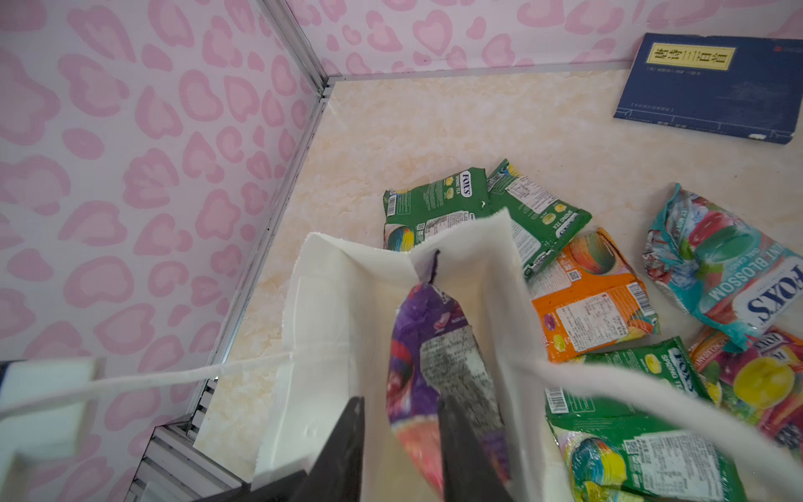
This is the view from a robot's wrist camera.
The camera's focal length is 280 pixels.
The forward distance from the fingertips along the gripper's axis to the orange pouch @ (586, 299) is 20.6 cm.
The remaining forward travel before the fingers are even with the teal Mint Blossom pouch @ (717, 261) is 19.7 cm.
For alignment with the teal Mint Blossom pouch @ (717, 261), the direction of travel is right.
For alignment with the orange pouch @ (586, 299), the direction of travel is right.
